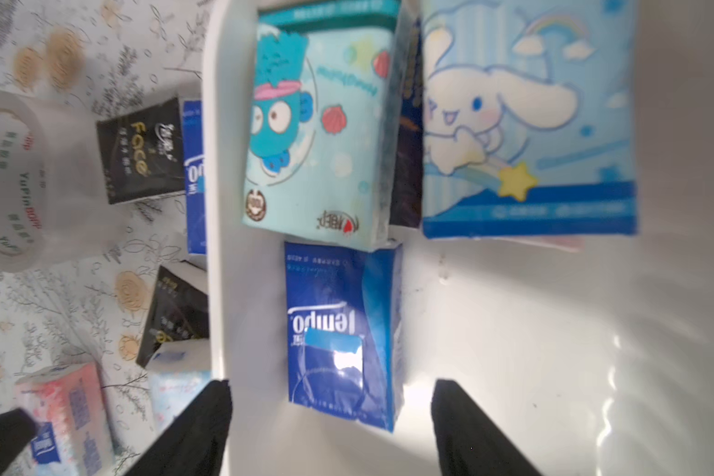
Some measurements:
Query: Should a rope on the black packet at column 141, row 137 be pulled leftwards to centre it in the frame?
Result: No.
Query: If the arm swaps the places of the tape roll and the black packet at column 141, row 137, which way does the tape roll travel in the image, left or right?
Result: Right.
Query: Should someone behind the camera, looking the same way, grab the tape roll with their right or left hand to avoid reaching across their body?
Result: Left.
